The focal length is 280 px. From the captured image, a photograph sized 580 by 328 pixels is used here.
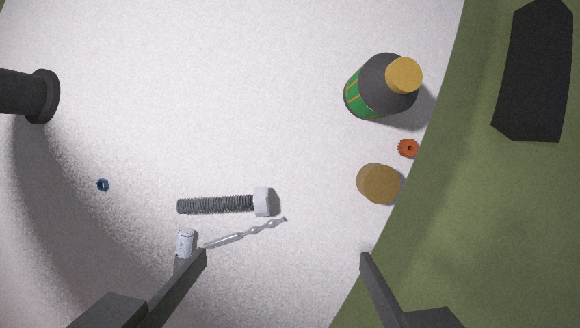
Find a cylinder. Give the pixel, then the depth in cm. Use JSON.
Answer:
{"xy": [378, 182], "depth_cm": 30.6}

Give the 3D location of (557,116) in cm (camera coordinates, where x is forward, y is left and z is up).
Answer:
(84.7, -120.2, 21.4)

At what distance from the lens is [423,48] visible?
0.327m

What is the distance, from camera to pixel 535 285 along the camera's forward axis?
1.299m

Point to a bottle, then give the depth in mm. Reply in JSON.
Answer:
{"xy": [383, 87], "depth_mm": 228}

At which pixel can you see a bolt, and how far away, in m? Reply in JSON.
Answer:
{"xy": [228, 203], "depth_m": 0.318}

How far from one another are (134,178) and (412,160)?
1.206 ft

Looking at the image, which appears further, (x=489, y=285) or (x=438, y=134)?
(x=489, y=285)

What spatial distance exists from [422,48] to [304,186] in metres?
0.243

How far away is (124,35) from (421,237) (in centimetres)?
139.2

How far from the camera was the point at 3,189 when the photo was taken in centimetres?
33.9

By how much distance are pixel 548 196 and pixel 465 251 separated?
74.9 cm

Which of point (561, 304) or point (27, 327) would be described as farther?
point (561, 304)

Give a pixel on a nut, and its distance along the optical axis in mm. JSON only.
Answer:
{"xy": [100, 186], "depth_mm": 336}

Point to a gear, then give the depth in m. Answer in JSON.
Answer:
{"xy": [410, 149], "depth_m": 0.329}

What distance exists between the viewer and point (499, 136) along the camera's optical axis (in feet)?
3.970

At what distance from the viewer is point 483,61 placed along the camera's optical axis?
3.857ft

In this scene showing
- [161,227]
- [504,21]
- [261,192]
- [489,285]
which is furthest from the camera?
[489,285]

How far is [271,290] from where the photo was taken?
35.3cm

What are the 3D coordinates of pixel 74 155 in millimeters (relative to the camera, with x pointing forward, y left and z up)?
(335, 323, 13)

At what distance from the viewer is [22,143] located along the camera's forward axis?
0.333 m

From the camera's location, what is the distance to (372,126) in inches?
13.21

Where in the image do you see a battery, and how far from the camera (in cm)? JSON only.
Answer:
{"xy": [182, 247], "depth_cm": 32.6}
